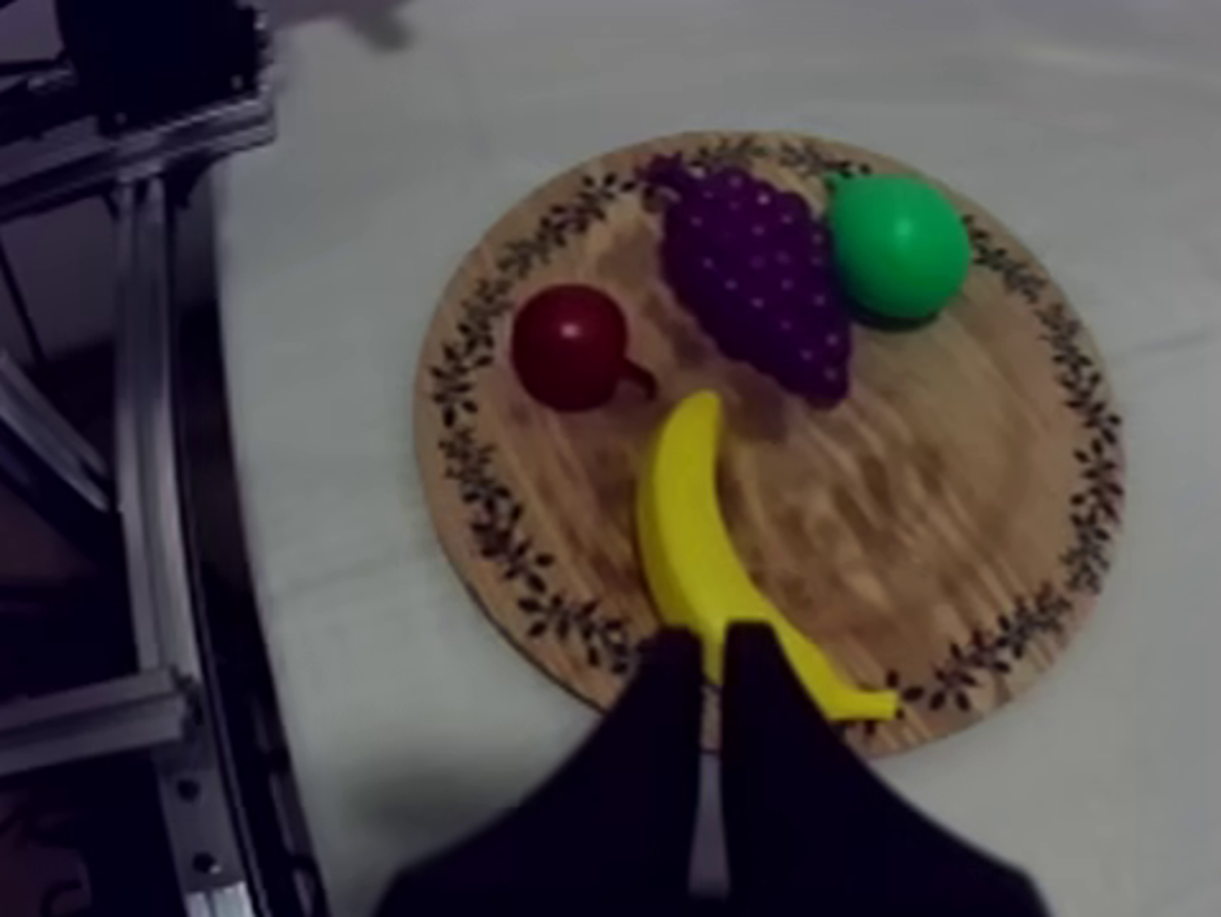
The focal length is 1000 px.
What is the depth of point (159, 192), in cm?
42.3
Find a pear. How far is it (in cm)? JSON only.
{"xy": [900, 249], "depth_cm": 40.6}
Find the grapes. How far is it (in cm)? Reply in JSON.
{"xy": [759, 274], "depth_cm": 39.3}
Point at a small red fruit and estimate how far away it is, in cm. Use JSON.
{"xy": [565, 346], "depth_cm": 37.5}
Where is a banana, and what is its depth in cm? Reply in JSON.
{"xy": [690, 540], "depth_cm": 34.5}
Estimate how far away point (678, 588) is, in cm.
33.8
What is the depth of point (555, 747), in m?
0.344
